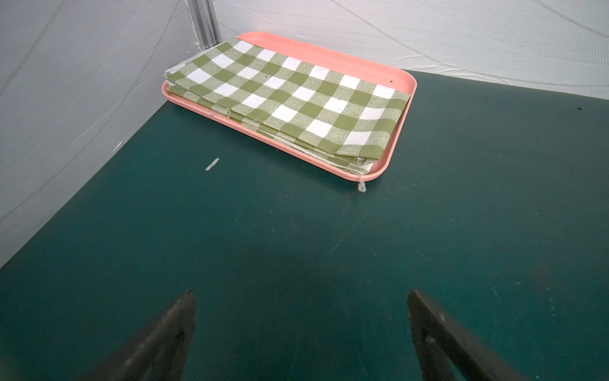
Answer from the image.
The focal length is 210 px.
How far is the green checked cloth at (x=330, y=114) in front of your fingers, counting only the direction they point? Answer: About 189 mm.
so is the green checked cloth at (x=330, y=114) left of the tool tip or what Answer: No.
